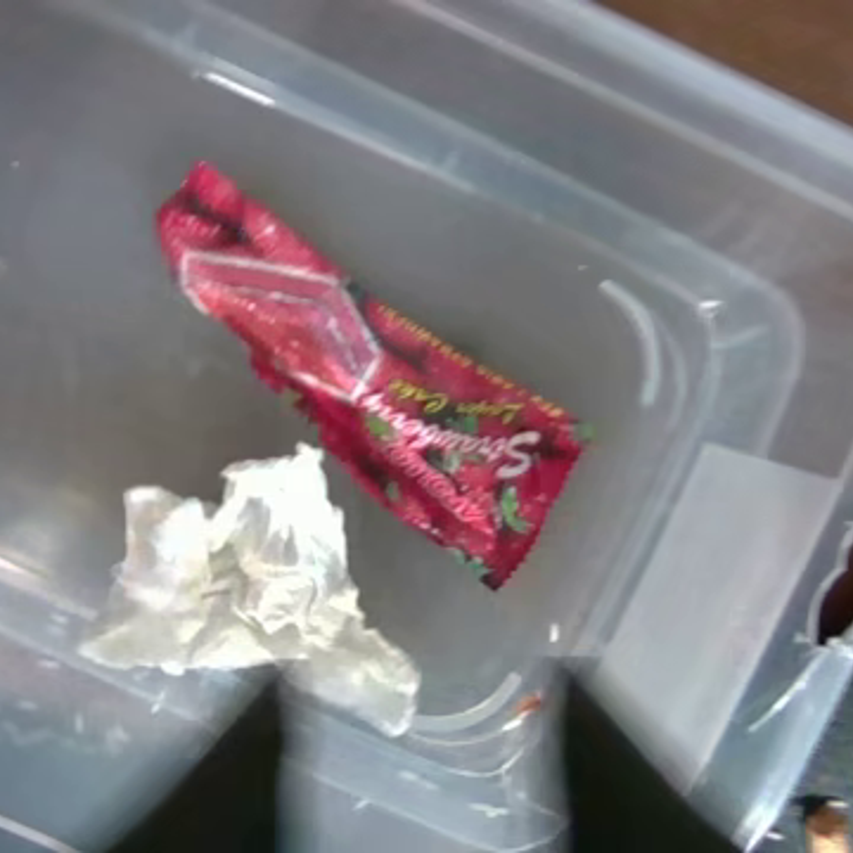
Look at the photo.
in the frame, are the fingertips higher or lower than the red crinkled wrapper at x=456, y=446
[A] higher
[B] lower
B
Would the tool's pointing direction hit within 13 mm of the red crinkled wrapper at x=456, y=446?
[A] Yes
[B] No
B
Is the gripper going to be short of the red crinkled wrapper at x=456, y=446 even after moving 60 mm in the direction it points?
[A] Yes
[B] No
A
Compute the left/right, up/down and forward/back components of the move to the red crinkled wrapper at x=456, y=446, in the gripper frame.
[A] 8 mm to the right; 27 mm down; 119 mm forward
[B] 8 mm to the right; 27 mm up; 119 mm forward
A
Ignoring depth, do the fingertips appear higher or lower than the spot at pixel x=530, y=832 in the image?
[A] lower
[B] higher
B
